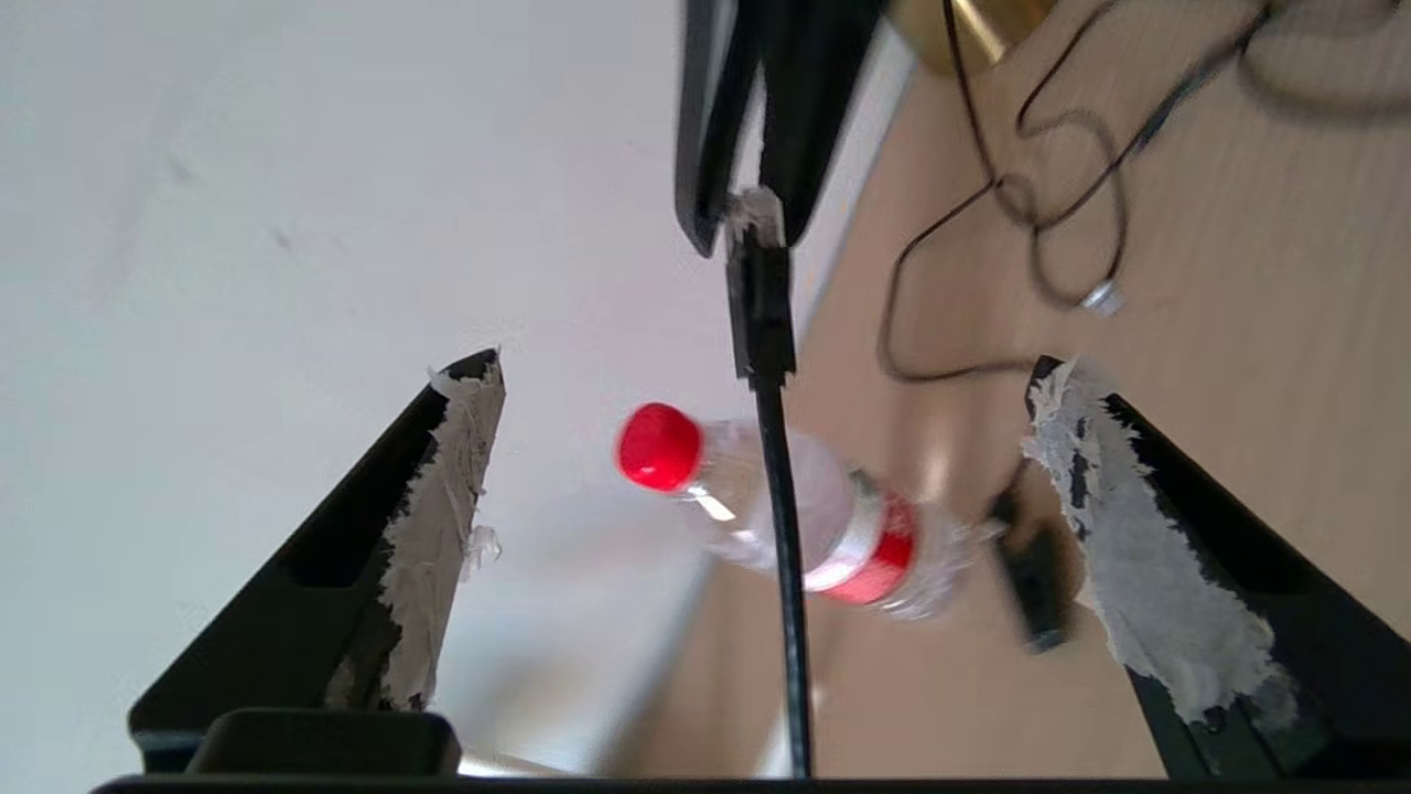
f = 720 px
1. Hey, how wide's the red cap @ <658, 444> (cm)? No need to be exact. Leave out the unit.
3
